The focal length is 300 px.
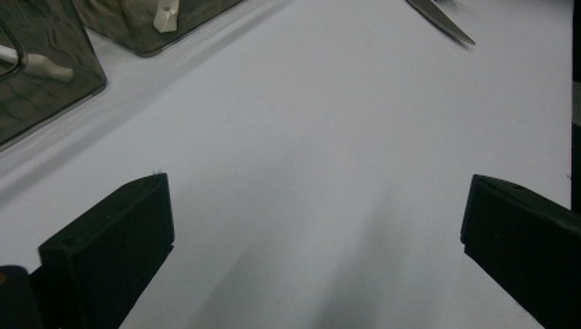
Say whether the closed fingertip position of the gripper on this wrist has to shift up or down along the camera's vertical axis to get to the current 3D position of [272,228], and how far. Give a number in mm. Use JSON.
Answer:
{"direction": "down", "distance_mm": 22}

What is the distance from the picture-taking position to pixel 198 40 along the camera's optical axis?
22.1 centimetres

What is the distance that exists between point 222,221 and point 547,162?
0.195 metres

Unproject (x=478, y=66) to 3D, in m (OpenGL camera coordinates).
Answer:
(0.150, 0.078, -0.235)

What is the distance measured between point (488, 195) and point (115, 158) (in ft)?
0.532

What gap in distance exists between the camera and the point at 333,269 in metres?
0.130

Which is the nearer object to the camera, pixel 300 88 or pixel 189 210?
pixel 189 210

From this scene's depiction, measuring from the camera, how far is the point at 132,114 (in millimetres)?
173

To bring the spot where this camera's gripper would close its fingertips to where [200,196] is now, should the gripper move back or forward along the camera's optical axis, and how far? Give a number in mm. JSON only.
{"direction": "forward", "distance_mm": 32}

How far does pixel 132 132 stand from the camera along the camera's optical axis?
16.5 cm

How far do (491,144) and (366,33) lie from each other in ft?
0.433

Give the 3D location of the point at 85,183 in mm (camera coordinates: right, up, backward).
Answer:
(-100, -9, -144)

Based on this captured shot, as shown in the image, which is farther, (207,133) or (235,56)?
(235,56)

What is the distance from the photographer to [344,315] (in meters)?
0.119

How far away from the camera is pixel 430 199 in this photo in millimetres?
156

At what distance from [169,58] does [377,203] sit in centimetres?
16.8

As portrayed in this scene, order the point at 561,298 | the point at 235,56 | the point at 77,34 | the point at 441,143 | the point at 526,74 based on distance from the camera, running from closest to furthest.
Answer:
the point at 561,298 → the point at 77,34 → the point at 441,143 → the point at 235,56 → the point at 526,74

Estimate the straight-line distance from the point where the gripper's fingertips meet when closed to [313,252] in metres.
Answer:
0.038

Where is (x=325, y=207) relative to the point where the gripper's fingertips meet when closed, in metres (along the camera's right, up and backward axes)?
(0.008, -0.014, -0.034)

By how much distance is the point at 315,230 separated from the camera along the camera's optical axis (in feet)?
0.459

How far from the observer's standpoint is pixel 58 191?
140 mm

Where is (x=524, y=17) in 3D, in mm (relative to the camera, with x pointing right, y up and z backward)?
(230, 146, -291)

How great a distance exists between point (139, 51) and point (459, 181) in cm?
21.7

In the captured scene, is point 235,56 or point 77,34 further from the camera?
point 235,56

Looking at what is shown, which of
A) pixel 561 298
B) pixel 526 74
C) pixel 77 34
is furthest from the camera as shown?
pixel 526 74

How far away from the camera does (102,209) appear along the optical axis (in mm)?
66

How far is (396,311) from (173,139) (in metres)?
0.139
